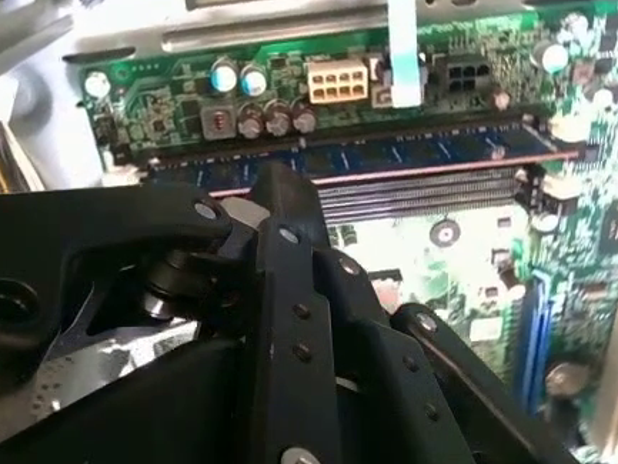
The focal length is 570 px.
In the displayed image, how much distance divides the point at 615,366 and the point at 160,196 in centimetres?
23.1

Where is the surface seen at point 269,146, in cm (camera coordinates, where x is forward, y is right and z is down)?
(19.1, -1.4, -2.9)

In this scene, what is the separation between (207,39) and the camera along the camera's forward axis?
0.184 metres

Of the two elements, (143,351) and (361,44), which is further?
(143,351)

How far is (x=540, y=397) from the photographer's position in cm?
26.9

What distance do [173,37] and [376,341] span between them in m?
0.134

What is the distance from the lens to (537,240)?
0.230 m

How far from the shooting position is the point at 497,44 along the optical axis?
7.40 inches

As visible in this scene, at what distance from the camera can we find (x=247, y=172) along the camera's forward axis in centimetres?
17.7

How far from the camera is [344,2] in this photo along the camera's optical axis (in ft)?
0.613

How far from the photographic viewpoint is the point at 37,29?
0.501 feet

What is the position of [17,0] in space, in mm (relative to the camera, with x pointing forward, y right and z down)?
(170, -93, -74)

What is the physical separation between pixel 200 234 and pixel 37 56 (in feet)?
0.412

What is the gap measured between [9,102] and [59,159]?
0.146 ft

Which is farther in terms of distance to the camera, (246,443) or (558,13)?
(558,13)

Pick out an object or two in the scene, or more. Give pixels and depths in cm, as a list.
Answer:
- ram (378, 146): 18.4 cm

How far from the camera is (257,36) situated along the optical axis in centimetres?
18.5
